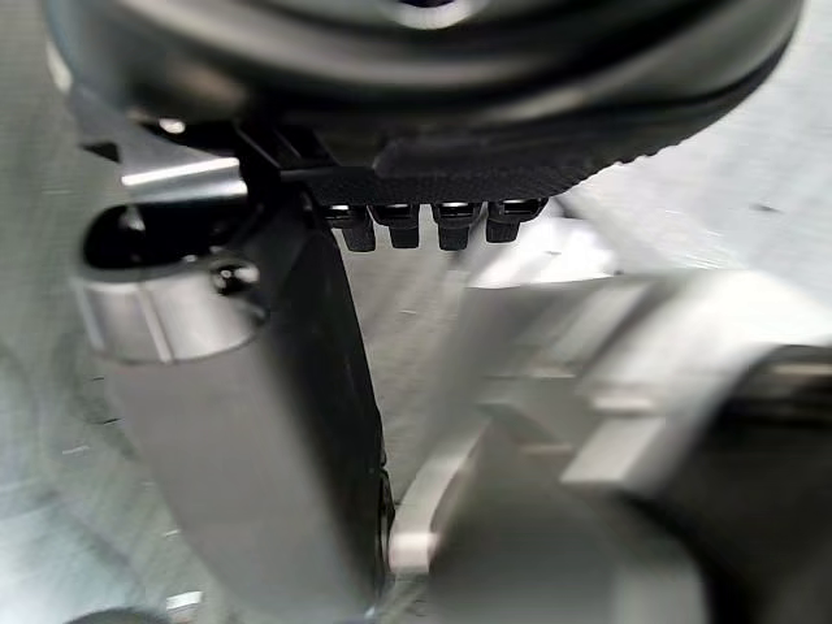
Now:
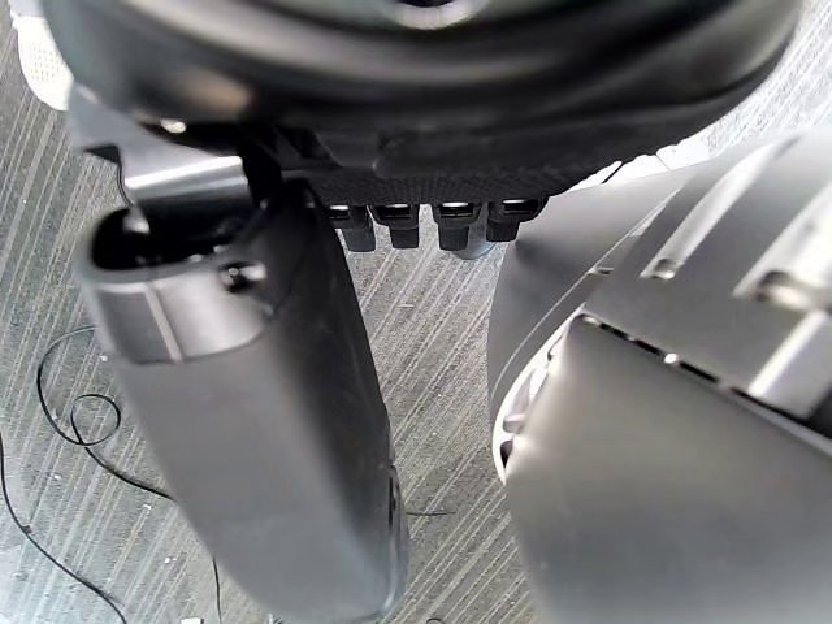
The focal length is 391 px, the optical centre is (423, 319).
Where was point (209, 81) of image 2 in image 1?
on the gripper
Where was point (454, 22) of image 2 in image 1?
on the gripper
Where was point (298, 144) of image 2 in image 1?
on the gripper
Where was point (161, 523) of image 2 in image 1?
hidden
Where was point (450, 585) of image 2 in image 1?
hidden
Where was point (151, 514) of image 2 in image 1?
hidden
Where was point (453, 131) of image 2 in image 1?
on the gripper
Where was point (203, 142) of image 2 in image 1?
on the gripper
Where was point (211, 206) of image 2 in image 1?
on the gripper
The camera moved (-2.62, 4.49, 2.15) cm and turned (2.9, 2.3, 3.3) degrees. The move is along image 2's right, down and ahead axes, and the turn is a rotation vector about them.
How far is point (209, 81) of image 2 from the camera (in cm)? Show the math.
In image 1: it moves with the camera, so can't triangulate
Estimated depth ≈ 4.0 cm
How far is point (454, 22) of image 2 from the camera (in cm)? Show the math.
In image 1: it moves with the camera, so can't triangulate
Estimated depth ≈ 3.8 cm
